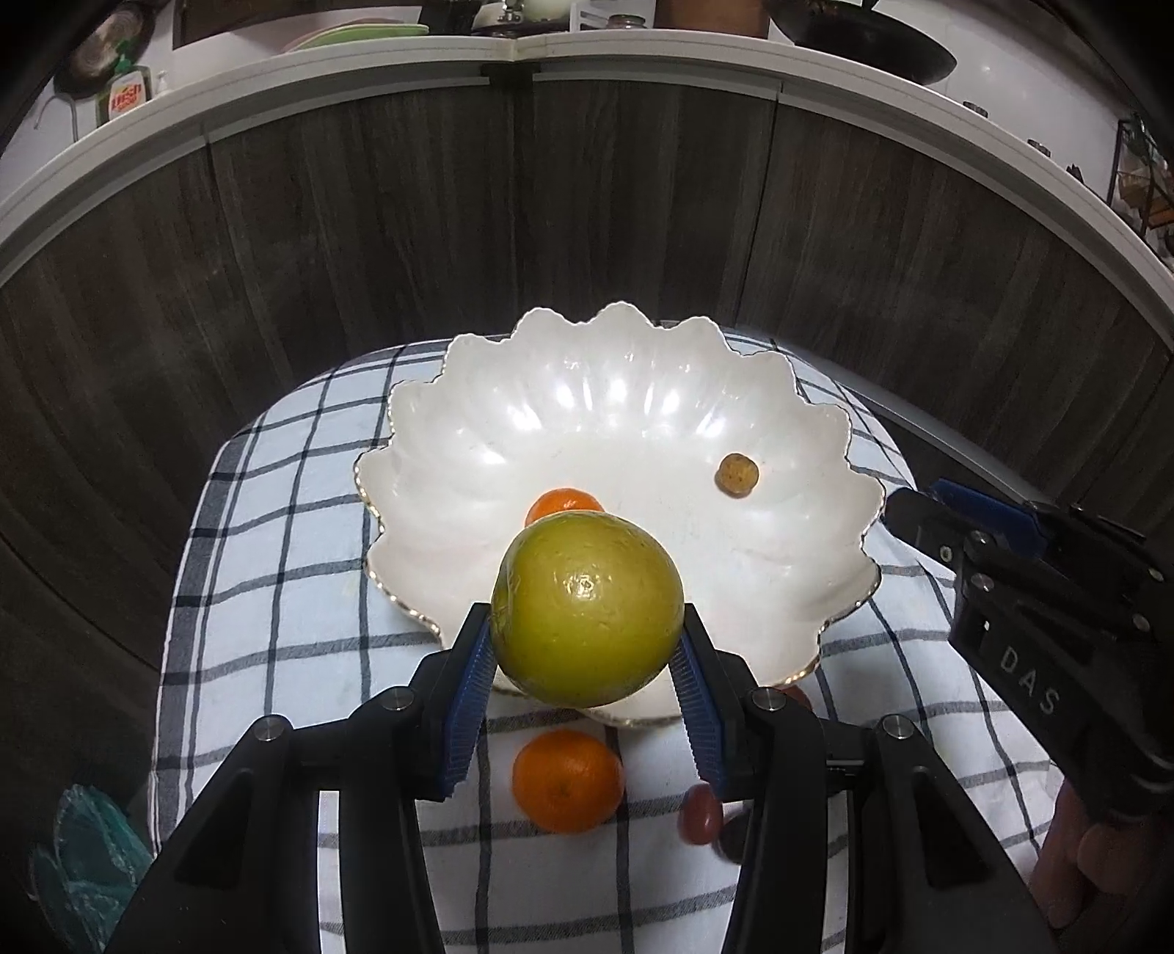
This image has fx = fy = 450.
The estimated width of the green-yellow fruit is 42 millimetres.
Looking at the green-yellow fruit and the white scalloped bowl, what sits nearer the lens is the green-yellow fruit.
